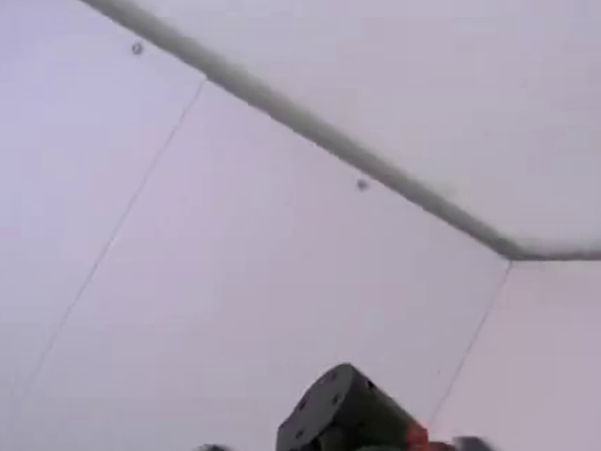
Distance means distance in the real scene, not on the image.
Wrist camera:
(1) Give me the direct distance from the spot at (186, 355) to the spot at (31, 416). Tell me briefly.
Solution: Close to 9.6 inches.
(2) The spot at (382, 10) is how far from the camera? Tell me briefly.
Solution: 21.9 inches, roughly.
(3) Where along the depth axis is the spot at (228, 339), counting from the camera? Tell me briefly.
Solution: 35.0 inches from the camera.
(4) If I'm looking through this camera, how far away is the spot at (353, 21)? Tell me briefly.
Solution: Close to 23.8 inches.
(5) What's the depth of the spot at (431, 264) in this frame? Tell me briefly.
Solution: Roughly 37.2 inches from the viewpoint.
(6) What's the spatial distance between the spot at (382, 10) and the spot at (447, 182)? Answer in a sentence.
Solution: They're about 14.8 inches apart.
(7) The spot at (31, 416) is how far from the camera? Tell me briefly.
Solution: Somewhere near 33.3 inches.
